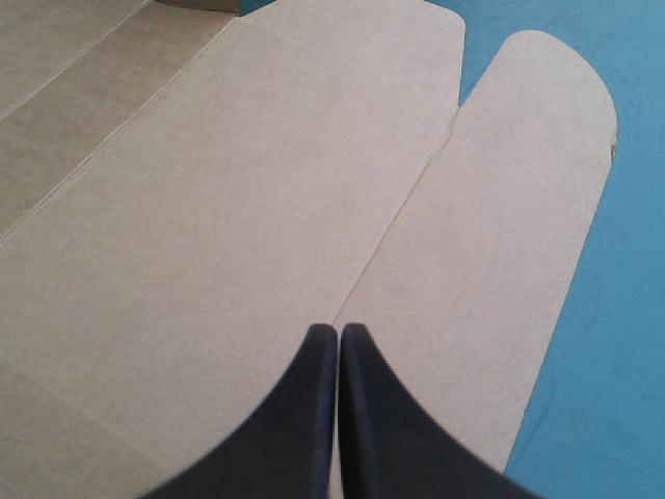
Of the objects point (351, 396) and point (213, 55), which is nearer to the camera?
point (351, 396)

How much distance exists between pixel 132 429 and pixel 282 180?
0.521ft

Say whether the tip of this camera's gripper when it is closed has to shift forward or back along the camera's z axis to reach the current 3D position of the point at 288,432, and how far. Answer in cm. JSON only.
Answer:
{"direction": "back", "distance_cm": 4.7}

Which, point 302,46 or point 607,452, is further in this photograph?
point 302,46

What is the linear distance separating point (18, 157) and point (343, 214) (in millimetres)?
215

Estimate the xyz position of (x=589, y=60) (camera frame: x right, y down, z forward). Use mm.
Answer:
(185, -118, 372)

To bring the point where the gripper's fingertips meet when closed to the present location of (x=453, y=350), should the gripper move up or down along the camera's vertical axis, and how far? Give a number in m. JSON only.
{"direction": "down", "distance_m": 0.031}

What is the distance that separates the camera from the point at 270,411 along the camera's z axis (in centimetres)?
8.1

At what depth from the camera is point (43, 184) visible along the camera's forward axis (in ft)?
1.05

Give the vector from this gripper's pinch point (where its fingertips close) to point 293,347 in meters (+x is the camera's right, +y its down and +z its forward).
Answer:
(-0.020, 0.030, 0.138)

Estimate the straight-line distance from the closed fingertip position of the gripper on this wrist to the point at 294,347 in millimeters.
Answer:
143

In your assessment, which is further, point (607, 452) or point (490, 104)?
point (490, 104)

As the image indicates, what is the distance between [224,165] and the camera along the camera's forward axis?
327 mm

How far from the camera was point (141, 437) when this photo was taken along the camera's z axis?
0.782 feet

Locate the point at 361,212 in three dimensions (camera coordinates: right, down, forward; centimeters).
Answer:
(1.8, -0.8, 30.5)

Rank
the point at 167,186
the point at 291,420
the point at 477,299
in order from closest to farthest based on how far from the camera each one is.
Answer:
the point at 291,420
the point at 477,299
the point at 167,186

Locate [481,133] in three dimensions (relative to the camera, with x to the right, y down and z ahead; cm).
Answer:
(9.8, -6.0, 33.7)

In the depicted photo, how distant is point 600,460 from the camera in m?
0.23

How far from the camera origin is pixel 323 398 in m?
0.09

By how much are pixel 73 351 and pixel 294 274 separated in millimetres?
118

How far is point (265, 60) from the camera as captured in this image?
1.256 ft

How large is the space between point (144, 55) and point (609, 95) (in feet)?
1.09

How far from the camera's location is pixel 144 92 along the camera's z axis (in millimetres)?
367

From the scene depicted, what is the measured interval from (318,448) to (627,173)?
1.018 ft

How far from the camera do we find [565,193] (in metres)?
0.31

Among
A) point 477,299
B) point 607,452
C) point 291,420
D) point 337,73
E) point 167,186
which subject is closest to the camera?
point 291,420

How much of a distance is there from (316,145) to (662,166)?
21.3 cm
